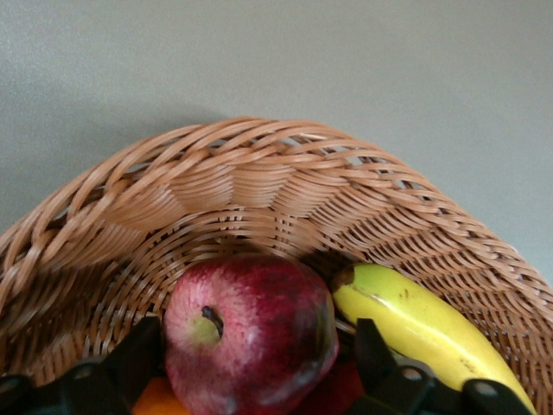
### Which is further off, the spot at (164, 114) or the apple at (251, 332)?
The spot at (164, 114) is further away.

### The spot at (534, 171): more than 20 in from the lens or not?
No.

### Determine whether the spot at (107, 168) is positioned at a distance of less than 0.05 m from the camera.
No.

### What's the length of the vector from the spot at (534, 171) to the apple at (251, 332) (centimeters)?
That's roughly 25.8 cm.

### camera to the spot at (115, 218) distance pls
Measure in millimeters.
About 118 mm from the camera.

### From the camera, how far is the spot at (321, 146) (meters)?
Its depth is about 0.132 m.

